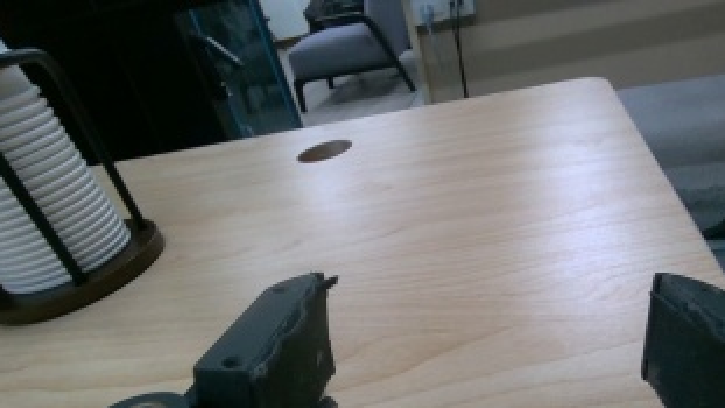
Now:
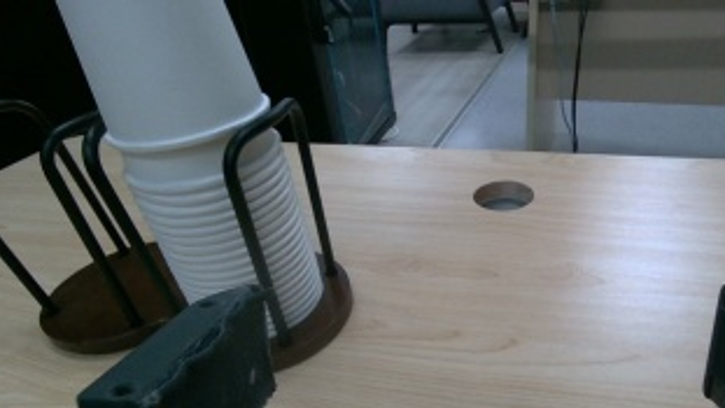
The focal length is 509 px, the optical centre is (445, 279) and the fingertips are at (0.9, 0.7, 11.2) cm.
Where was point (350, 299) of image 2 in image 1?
[160, 247]
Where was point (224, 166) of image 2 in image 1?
out of view
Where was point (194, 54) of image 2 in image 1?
out of view
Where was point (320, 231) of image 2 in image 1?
[124, 198]
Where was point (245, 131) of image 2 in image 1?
out of view
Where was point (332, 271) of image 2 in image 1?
[142, 227]
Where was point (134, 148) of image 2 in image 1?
out of view
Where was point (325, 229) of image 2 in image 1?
[128, 194]
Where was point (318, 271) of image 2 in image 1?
[123, 226]
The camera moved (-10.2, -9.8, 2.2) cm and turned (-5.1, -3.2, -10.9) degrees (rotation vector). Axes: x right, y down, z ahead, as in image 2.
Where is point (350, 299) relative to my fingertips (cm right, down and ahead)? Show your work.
In image 1: (160, 247)
Lens distortion: small
With the camera's turn undone = (160, 247) rotated by (5.1, 3.2, 10.9) degrees = (208, 153)
Shift in y = 153 - 299 = -146 px
Pixels from centre = 153 - 279 = -126 px
Depth = (focal length · move down - pixels from centre · move ahead) / shift = (509 · (-9.8) - (-126) · 2.2) / (-146) = (-4988.2 - (-277.2)) / (-146) = -4711 / (-146) = 32.3 cm
Right of the camera = (x - centre x) · depth / focal length = (350 - 445) · 32.3 / 509 = -6.0 cm
Down from the camera = (y - centre y) · depth / focal length = (299 - 279) · 32.3 / 509 = 1.3 cm
Offset = (right, down, depth) - fingertips = (-6.0, 1.3, 32.3) - (0.9, 0.7, 11.2) = (-6.9, 0.6, 21.1) cm
If I closed now, would that point be between the fingertips? no
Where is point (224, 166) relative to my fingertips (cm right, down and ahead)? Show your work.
In image 1: out of view, so can't triangulate
Depth by eye ≈ 21.8 cm
Right of the camera = (x - centre x) · depth / focal length = (224 - 445) · 21.8 / 509 = -9.5 cm
Down from the camera = (y - centre y) · depth / focal length = (166 - 279) · 21.8 / 509 = -4.8 cm
Offset = (right, down, depth) - fingertips = (-9.5, -4.8, 21.8) - (0.9, 0.7, 11.2) = (-10.4, -5.5, 10.6) cm
If I closed now, would that point be between the fingertips? no
